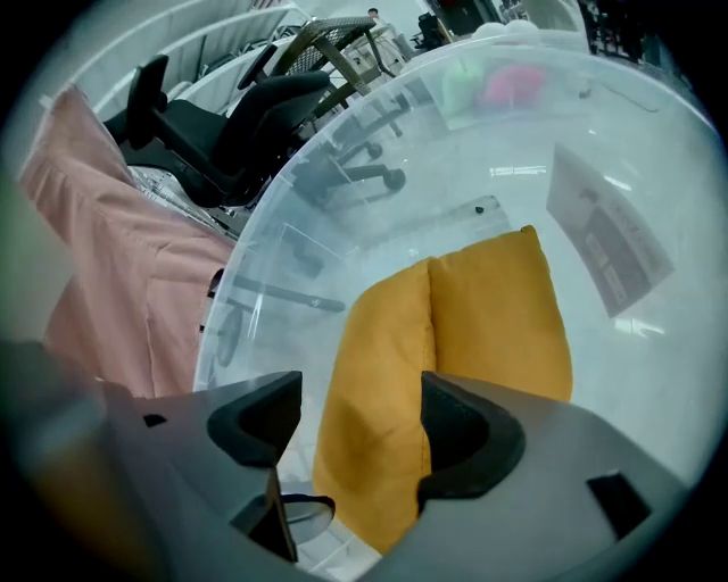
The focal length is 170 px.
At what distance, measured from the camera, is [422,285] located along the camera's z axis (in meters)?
0.222

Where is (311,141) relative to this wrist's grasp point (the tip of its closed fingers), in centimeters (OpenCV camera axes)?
(-8.4, -31.8, 14.2)

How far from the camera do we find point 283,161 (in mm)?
504

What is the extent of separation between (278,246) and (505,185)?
0.499m

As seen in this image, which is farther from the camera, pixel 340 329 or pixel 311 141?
pixel 340 329

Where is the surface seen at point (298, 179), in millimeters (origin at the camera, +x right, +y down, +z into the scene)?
(-130, -224, 309)

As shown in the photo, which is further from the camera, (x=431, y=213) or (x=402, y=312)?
(x=431, y=213)

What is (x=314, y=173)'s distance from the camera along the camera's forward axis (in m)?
0.303

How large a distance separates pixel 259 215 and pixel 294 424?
0.299 metres

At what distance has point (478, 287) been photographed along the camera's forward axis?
176 millimetres

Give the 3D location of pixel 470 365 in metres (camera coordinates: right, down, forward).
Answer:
(0.113, 0.081, 0.151)

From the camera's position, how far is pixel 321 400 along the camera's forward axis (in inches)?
14.20

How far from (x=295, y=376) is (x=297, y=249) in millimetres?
284

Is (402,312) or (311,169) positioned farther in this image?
(311,169)

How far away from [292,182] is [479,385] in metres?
0.413

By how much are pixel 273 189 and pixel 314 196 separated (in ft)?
0.300

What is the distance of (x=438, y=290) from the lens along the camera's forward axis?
209mm

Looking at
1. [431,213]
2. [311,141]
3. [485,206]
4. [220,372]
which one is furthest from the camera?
[431,213]

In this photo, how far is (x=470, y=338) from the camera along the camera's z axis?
162 mm

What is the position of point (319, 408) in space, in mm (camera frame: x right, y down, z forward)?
(-101, 292, 355)

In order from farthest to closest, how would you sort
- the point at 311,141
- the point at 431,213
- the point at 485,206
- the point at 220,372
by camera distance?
the point at 431,213
the point at 485,206
the point at 311,141
the point at 220,372

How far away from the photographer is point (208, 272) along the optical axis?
9.29 inches

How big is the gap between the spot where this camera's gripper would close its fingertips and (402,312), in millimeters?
118

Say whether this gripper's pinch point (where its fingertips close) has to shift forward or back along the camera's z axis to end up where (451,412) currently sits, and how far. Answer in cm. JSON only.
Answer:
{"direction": "back", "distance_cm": 4.8}

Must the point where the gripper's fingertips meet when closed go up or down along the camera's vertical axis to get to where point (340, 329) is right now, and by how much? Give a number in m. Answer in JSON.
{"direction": "down", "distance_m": 0.049}

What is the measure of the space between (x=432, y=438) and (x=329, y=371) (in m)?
0.350

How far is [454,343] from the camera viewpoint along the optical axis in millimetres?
171
